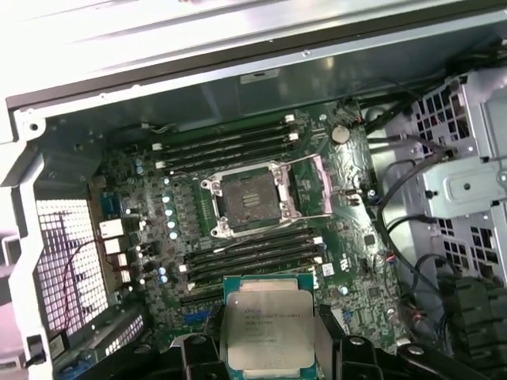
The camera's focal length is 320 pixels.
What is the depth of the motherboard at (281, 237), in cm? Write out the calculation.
True size ≈ 27.3 cm
Edge pixels: (134, 259), (372, 225)
Size in the image = √((372 - 134)² + (259 - 225)²) = 240 px
Depth = focal length × true size / size in the image = 320 × 27.3 / 240 = 36.4 cm
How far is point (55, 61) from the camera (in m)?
0.377
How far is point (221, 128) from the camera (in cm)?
35.7
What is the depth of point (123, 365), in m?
0.095
